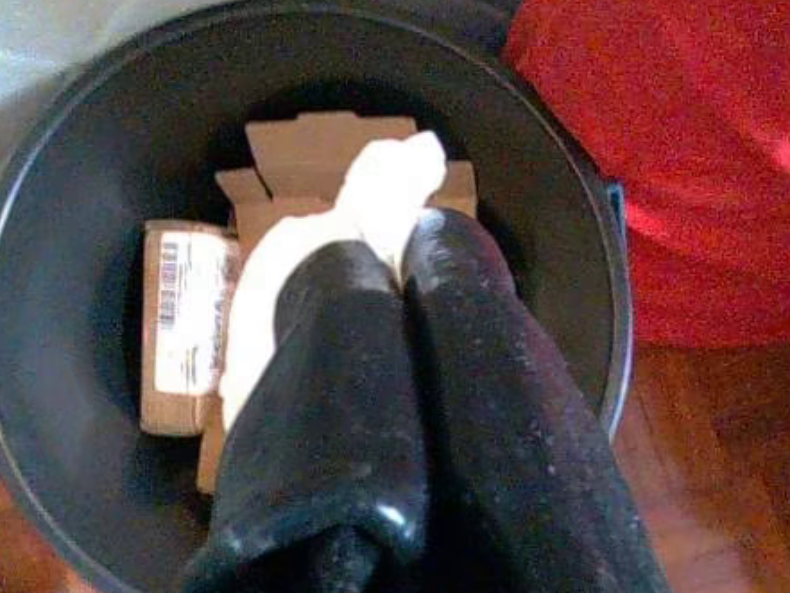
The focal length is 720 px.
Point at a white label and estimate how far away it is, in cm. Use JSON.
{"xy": [197, 260], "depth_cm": 42.4}
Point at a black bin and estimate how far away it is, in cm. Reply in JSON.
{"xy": [126, 149], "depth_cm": 36.4}
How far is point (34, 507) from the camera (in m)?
0.310
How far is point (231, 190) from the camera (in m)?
0.431
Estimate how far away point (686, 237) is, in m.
0.344
